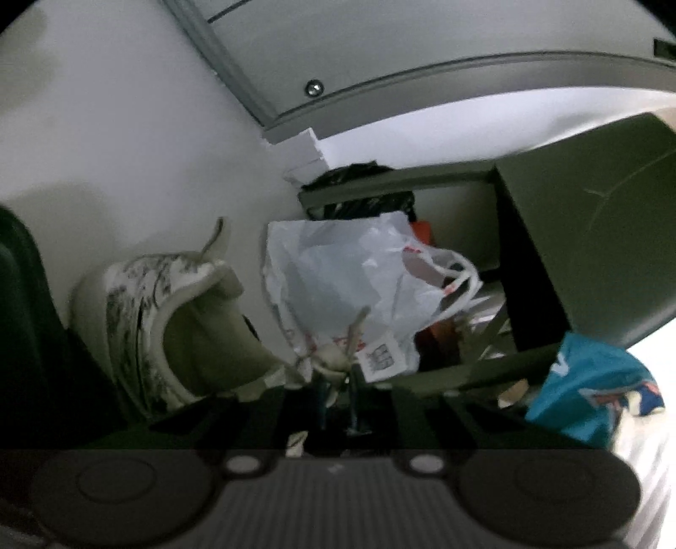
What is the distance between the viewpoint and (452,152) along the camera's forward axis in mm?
498

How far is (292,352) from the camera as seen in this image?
410mm

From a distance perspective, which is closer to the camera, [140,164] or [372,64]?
[140,164]

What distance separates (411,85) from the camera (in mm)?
382

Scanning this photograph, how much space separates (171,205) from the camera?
0.250 meters

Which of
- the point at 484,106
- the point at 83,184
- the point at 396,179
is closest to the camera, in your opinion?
the point at 83,184

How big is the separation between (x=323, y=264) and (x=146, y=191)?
0.211 metres

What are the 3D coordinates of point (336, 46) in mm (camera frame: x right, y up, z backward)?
(3, 354, -339)

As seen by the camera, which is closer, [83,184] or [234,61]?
[83,184]

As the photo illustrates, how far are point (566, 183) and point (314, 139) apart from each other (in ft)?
1.399

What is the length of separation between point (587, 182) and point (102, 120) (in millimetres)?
626

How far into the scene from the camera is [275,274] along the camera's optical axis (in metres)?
0.378

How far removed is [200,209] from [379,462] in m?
0.297

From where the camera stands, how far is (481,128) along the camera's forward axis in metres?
0.447

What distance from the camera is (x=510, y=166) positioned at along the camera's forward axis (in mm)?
455

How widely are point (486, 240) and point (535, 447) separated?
73.5cm

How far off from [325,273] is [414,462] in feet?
1.007

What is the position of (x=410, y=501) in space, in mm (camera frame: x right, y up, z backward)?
(15, -40, -50)

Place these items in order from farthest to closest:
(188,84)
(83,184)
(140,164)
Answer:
(188,84) → (140,164) → (83,184)

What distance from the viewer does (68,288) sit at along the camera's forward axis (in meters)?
0.143

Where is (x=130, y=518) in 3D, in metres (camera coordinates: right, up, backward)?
(-0.037, -0.041, -0.037)

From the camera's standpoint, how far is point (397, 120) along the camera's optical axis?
1.471 ft

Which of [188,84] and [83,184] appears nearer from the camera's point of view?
[83,184]
